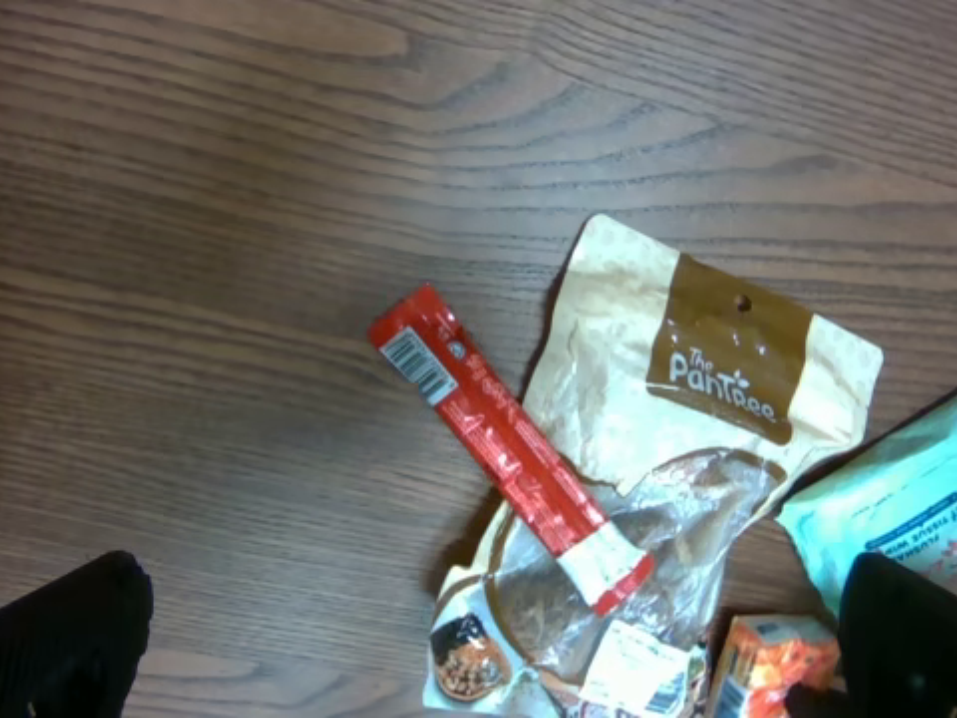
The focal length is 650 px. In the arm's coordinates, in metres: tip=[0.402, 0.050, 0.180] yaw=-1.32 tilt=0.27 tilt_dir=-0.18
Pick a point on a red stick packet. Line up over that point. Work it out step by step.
Red stick packet: at (417, 336)
Going straight down, the gripper lands at: (434, 353)
Gap right in the picture ≈ -0.007 m
Gap up in the picture ≈ 0.008 m
Picture right, in the arm's axes = (cos(yaw), sin(yaw)) = (cos(-1.32), sin(-1.32)) = (0.248, -0.969)
Picture up, in the arm's axes = (-sin(yaw), cos(yaw)) = (0.969, 0.248)
Move = gap right * picture right + gap up * picture up = -0.007 * (0.248, -0.969) + 0.008 * (0.969, 0.248) = (0.006, 0.009) m
New position = tip + move = (0.402, 0.050) + (0.006, 0.009) = (0.408, 0.059) m
Length of the move = sqrt(0.006^2 + 0.009^2) = 0.011 m
Lined up before moving (within 0.02 m)? 0.011 < 0.02, so yes
